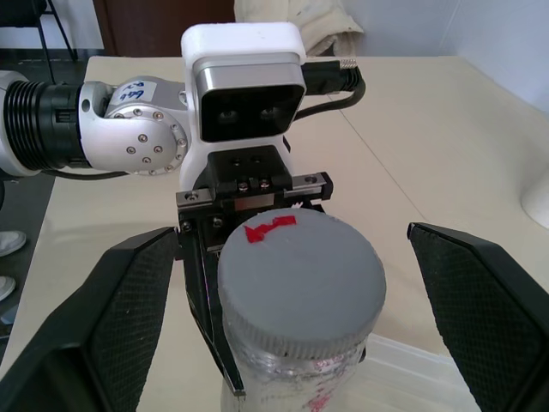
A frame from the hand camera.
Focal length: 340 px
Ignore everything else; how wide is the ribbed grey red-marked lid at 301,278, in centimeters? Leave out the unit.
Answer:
4.3
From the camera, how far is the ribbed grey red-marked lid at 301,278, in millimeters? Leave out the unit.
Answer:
88
